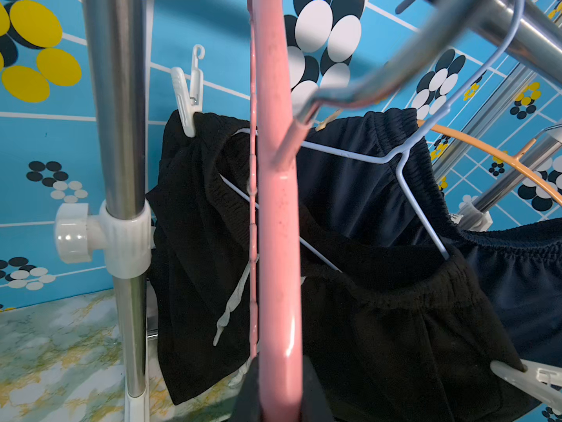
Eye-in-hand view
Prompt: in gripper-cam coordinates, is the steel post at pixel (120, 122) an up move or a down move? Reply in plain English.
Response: For the fingers to point right at the steel post at pixel (120, 122), the wrist-cam view says move up.

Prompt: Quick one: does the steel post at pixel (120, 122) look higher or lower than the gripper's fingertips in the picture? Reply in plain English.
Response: The steel post at pixel (120, 122) is higher in the picture.

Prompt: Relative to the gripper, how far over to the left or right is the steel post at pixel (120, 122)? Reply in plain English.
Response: Taken left-right from the claw, the steel post at pixel (120, 122) is located 65 millimetres left.

